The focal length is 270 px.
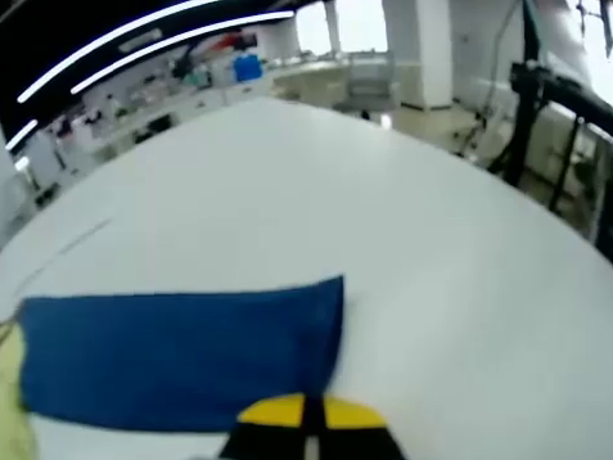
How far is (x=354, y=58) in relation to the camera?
224.5 cm

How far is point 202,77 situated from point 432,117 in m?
4.502

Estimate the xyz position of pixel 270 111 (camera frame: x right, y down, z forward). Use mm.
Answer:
(-90, -309, 645)

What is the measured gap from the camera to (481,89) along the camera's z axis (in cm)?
144.3

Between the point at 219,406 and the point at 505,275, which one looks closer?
the point at 219,406

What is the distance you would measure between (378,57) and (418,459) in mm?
2798

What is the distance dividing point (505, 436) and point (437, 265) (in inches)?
4.67

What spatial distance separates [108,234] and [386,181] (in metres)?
0.359

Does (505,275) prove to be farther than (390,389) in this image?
Yes

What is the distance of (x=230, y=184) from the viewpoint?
322 millimetres

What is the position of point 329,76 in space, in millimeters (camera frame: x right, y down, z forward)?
(231, -1605, 2469)

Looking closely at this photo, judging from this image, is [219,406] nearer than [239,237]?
Yes

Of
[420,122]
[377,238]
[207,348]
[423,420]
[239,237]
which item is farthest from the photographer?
[420,122]

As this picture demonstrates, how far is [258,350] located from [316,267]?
70 millimetres

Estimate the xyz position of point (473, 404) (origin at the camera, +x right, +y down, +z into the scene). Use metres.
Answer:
(0.083, 0.081, 0.093)

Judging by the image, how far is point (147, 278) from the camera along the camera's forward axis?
0.692ft

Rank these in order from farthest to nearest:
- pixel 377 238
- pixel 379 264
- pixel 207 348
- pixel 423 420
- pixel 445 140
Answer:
pixel 445 140, pixel 377 238, pixel 379 264, pixel 207 348, pixel 423 420

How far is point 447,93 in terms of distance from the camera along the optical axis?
3384mm

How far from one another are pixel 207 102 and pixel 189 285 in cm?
220.7

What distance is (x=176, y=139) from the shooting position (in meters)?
0.655

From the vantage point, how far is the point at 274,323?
0.153 m

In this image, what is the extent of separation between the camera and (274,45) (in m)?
5.143

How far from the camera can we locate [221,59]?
4926 millimetres
